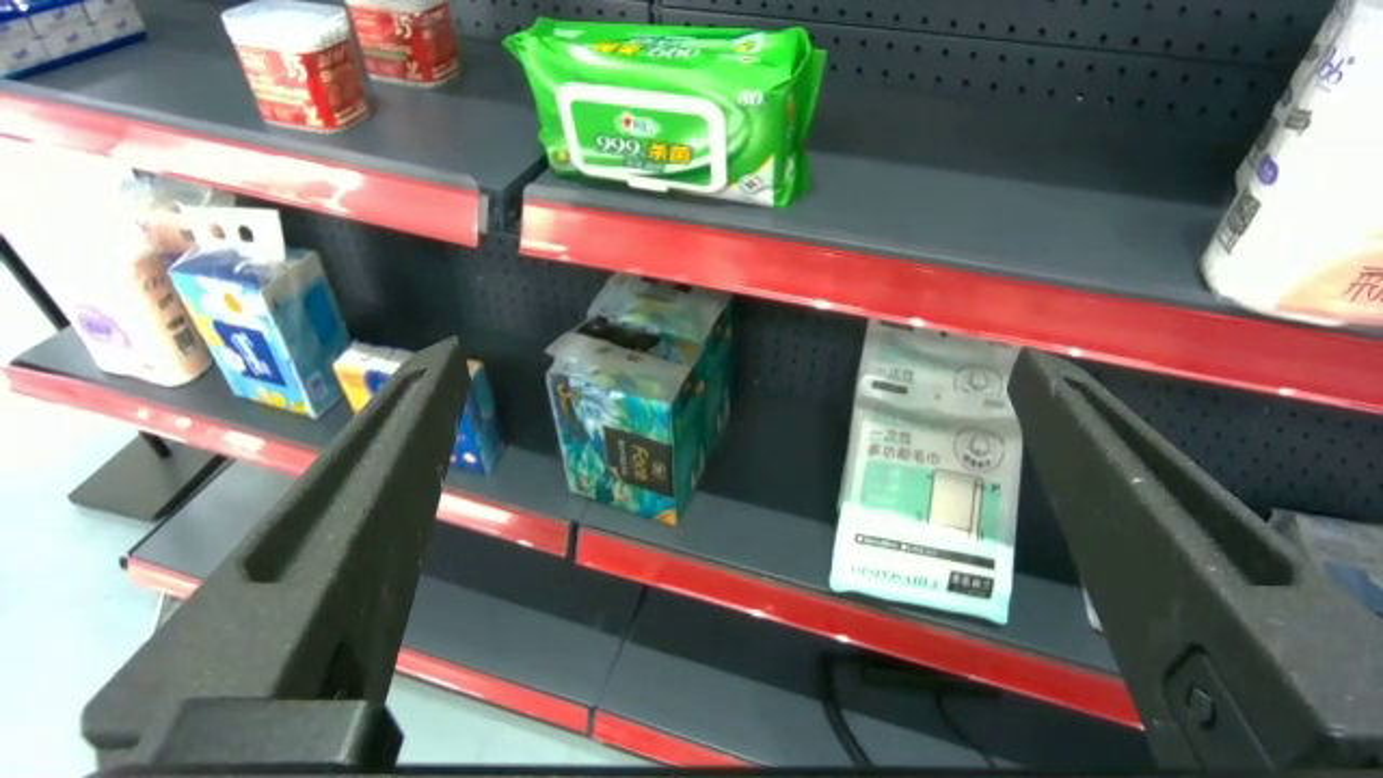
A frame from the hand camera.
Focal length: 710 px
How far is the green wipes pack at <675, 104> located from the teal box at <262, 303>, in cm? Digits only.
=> 55.6
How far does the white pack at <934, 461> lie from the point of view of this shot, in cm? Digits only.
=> 72.5
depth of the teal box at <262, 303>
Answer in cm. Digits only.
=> 75.2
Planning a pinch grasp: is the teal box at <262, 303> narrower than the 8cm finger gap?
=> No.
